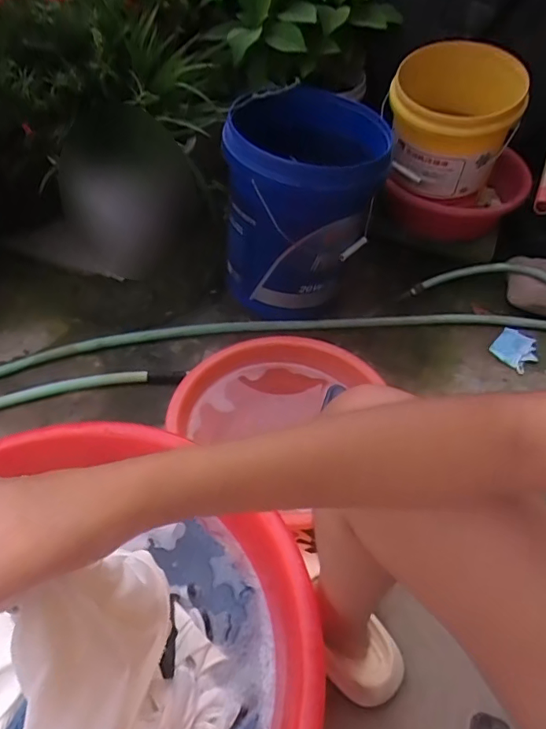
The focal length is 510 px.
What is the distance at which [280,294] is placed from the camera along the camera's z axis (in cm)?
104.7

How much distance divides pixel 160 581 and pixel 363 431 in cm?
27.5

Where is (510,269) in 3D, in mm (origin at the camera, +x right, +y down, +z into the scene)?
(519, -207, 1117)

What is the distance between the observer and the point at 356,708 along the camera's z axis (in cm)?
63.1

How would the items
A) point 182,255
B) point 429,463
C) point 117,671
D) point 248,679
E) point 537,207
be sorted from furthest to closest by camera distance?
point 182,255
point 537,207
point 248,679
point 117,671
point 429,463

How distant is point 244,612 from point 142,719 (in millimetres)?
152

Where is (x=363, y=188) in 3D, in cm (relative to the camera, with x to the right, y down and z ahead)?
(15.4, -30.0, 87.4)

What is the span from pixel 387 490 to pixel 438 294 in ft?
3.051

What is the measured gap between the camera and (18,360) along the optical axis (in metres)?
1.014

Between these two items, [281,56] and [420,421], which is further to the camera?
[281,56]

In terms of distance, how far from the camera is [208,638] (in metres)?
0.592

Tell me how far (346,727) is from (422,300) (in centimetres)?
81.1

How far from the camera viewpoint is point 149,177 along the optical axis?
3.449 ft

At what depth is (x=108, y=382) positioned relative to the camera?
3.197 ft

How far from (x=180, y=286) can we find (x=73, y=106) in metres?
0.404

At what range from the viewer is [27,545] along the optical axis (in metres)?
0.197

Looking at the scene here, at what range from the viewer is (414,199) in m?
1.111

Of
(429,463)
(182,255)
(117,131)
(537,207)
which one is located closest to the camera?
(429,463)

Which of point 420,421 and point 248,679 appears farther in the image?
point 248,679

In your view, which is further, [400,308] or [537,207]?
[400,308]

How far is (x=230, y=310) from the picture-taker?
1130mm

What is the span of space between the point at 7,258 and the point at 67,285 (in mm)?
160

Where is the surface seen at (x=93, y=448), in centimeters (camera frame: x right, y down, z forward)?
(-24.6, 11.5, 70.2)
